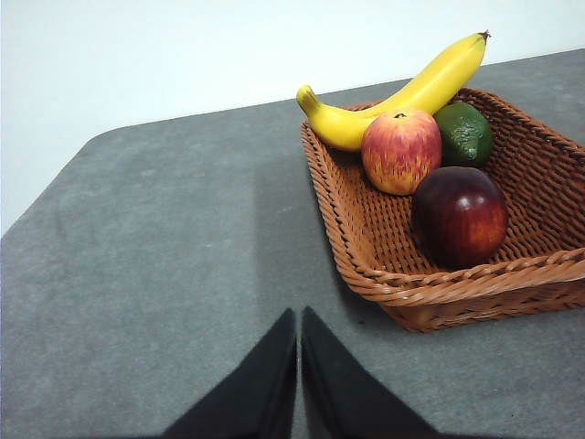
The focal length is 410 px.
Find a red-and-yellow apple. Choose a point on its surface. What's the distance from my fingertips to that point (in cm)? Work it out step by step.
Where the fingertips would meet: pixel (302, 319), depth ≈ 12.3 cm
Red-and-yellow apple: pixel (401, 151), depth ≈ 34.3 cm
Forward = object depth − fingertip depth = 34.3 − 12.3 = 22.0 cm
Right of the fingertips ≈ 8.3 cm
Down from the fingertips ≈ -8.6 cm
Distance = √(forward² + right² + down²) = √(22.0² + 8.3² + (-8.6)²) = 25.0 cm
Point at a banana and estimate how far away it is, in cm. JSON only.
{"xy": [411, 91], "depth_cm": 40.6}
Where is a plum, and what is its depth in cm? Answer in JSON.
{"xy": [459, 215], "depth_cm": 26.3}
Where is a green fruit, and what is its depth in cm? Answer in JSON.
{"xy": [465, 134], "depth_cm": 36.7}
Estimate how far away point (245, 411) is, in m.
0.073
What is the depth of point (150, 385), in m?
0.254
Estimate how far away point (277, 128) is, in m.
0.603
